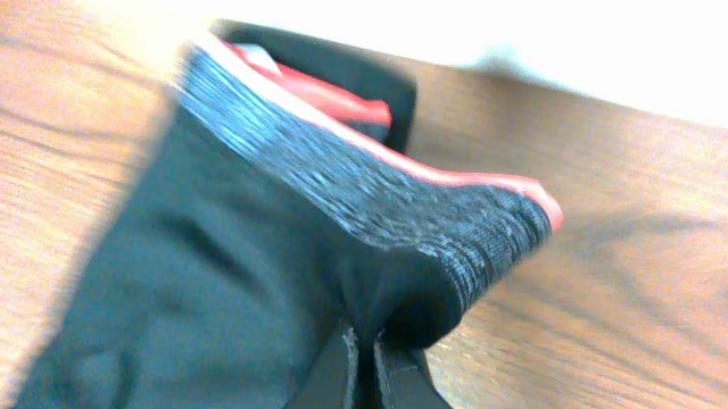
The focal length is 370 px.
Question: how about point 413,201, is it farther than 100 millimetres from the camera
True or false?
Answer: True.

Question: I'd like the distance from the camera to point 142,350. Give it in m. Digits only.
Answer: 0.23

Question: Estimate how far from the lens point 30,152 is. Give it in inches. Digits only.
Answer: 12

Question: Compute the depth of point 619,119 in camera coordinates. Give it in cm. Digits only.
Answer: 25

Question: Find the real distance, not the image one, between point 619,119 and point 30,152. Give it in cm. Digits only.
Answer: 47

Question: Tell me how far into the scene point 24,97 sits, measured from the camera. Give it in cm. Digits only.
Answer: 33

